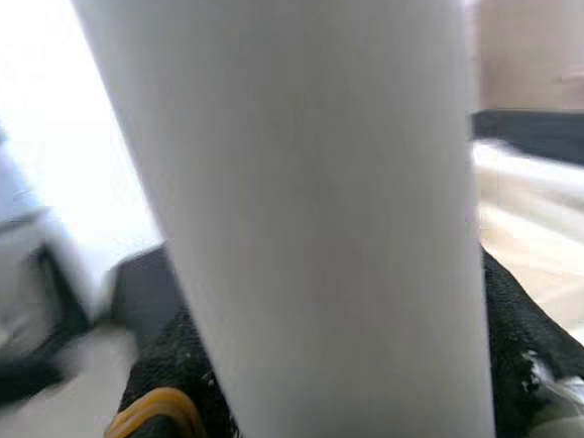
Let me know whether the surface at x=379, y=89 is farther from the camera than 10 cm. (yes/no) no
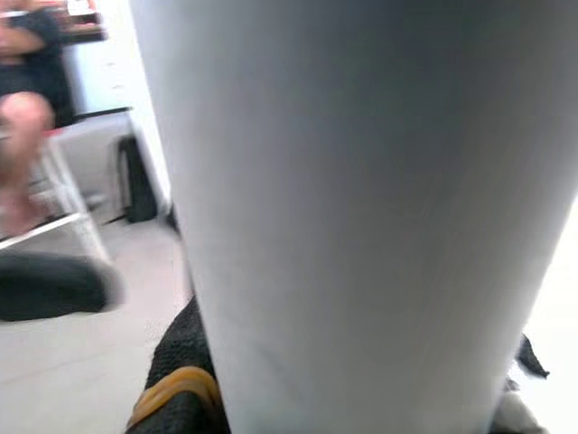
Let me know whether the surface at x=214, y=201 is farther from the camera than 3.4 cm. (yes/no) yes
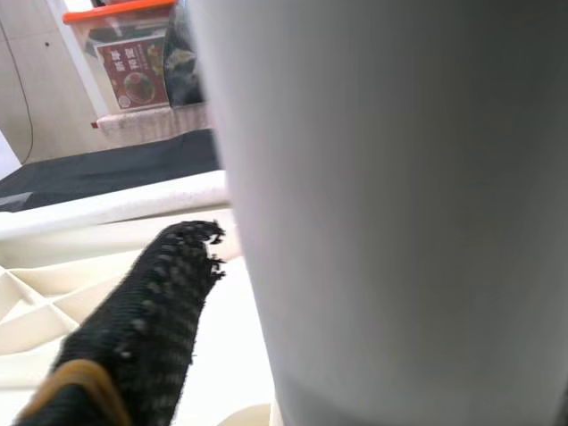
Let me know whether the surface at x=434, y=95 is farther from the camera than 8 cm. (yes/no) no
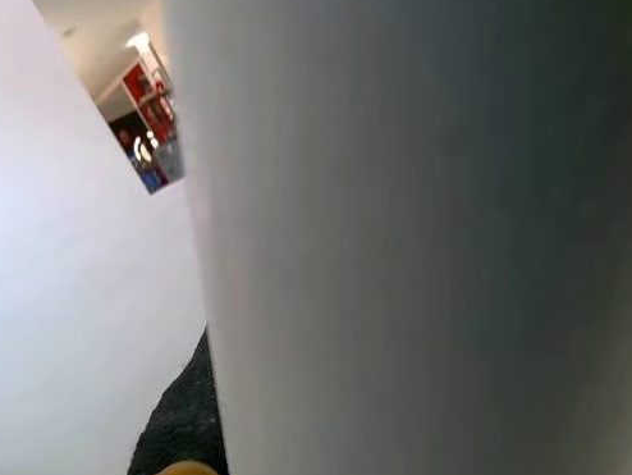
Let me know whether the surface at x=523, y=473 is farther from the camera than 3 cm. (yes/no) yes
